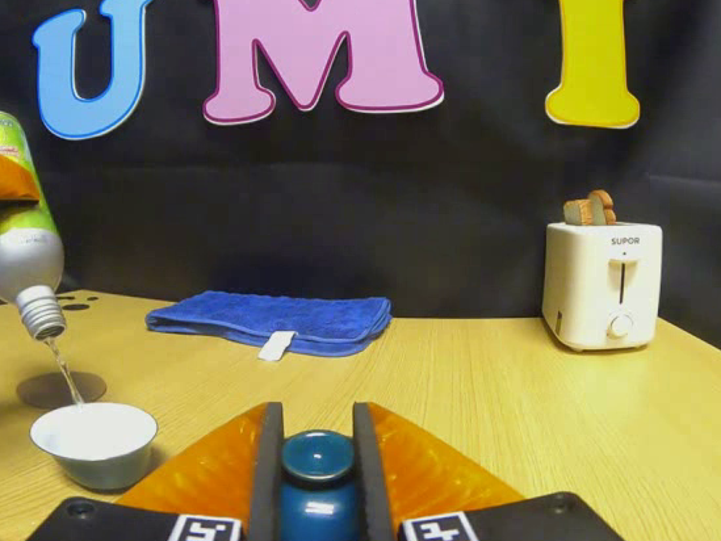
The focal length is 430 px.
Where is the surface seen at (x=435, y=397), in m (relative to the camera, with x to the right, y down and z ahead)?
(0.072, 0.137, 0.380)

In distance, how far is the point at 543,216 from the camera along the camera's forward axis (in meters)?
0.573

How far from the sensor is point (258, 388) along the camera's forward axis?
411mm

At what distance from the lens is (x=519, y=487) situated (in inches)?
8.60

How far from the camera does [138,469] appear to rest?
20.0 cm

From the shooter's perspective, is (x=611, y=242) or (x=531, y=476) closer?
(x=531, y=476)

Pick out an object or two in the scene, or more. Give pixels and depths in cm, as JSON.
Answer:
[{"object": "tabletop", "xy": [523, 410], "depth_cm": 32.8}, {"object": "toaster", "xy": [602, 282], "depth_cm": 40.2}, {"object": "blue cloth", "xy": [273, 319], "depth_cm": 60.2}, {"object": "blue teacup lid", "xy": [318, 485], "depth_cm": 10.2}, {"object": "round dark coaster", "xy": [62, 388], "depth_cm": 34.0}]

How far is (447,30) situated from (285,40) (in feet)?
0.803

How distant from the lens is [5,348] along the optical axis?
1.386ft

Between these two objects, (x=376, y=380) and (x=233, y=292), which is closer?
(x=376, y=380)

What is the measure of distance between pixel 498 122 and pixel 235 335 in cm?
50.0

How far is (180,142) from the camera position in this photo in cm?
63.6

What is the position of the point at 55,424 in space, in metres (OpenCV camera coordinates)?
(-0.189, 0.121, 0.202)

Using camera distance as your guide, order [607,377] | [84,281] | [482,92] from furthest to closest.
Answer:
1. [84,281]
2. [482,92]
3. [607,377]

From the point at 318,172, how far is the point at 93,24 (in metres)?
0.592

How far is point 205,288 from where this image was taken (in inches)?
29.10

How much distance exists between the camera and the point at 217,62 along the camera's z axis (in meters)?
0.574

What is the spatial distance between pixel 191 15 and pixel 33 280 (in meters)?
0.621
